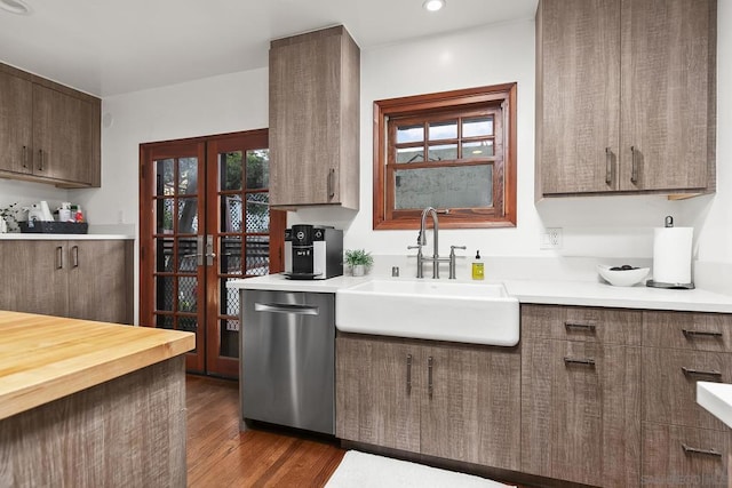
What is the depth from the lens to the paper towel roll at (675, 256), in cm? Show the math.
Opposite edges: (675, 226), (675, 285)
Real span parallel to the image plane ≈ 28.8 cm
Span in the image = 285 - 226 = 59 px
Focal length ≈ 370 px
Depth = focal length · real span / span in the image = 370 · 28.8 / 59 = 180.6 cm
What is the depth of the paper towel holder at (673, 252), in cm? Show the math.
Opposite edges: (670, 215), (667, 288)
Real span parallel to the image plane ≈ 36.7 cm
Span in the image = √((670 - 667)² + (288 - 215)²) = 73 px
Depth = focal length · real span / span in the image = 370 · 36.7 / 73 = 186.0 cm
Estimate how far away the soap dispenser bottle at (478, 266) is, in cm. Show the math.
Opposite edges: (478, 250), (478, 280)
Real span parallel to the image plane ≈ 18.8 cm
Span in the image = 280 - 250 = 30 px
Depth = focal length · real span / span in the image = 370 · 18.8 / 30 = 231.9 cm
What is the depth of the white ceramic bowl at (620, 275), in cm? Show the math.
Opposite edges: (597, 273), (649, 273)
Real span parallel to the image plane ≈ 26.6 cm
Span in the image = 649 - 597 = 52 px
Depth = focal length · real span / span in the image = 370 · 26.6 / 52 = 189.3 cm
